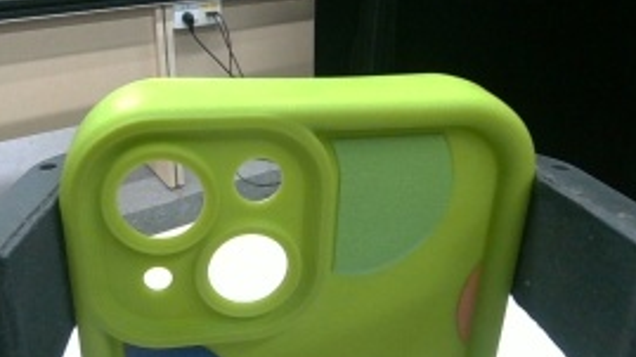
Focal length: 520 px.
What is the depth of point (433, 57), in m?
1.371
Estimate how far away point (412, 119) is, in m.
0.077
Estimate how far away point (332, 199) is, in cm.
7.7
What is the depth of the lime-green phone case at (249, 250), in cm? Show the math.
Physical span ~ 7.2 cm
Edges: (69, 250), (516, 250)
Span in pixels = 516 - 69 = 447 px
Distance = focal length * physical span / span in pixels = 520 * 7.2 / 447 = 8.4 cm
